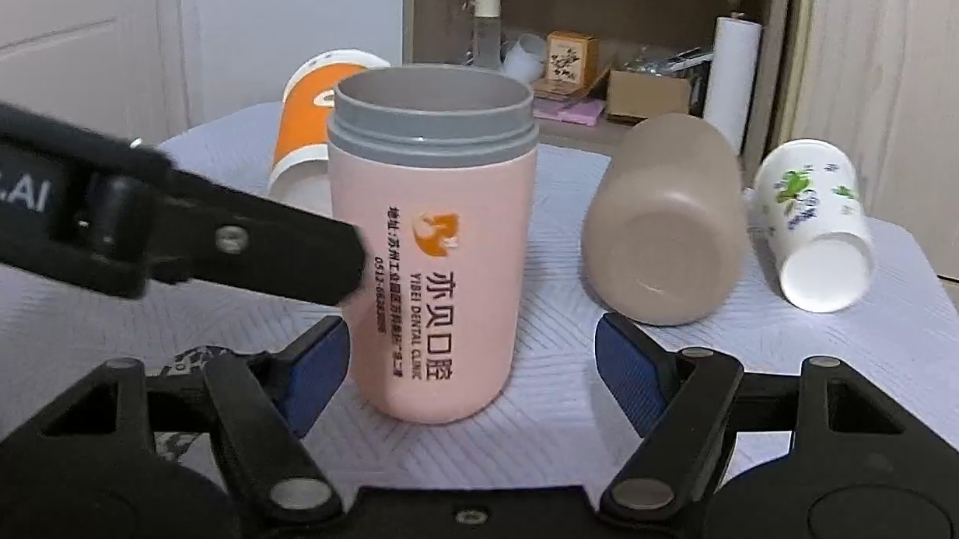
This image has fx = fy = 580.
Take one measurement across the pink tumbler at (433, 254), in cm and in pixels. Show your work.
Actual size ≈ 12.0 cm
Edge pixels: (433, 65), (433, 423)
Size in pixels = 423 - 65 = 358 px
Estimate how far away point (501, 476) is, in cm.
17.5
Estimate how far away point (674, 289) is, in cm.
23.6
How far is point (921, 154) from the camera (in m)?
0.499
